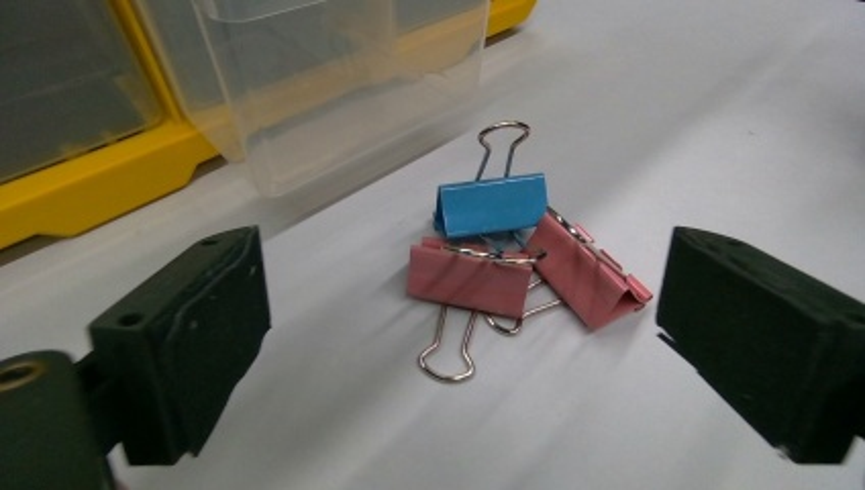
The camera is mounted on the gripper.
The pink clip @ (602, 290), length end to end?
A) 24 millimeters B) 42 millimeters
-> B)
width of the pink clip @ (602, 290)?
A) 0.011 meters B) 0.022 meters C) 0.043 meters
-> B)
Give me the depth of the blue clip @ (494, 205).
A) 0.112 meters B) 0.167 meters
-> B)
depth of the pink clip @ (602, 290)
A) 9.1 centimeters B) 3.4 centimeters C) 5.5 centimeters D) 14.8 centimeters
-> D)
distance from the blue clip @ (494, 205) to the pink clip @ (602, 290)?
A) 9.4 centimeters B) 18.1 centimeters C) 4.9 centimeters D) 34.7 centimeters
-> C)
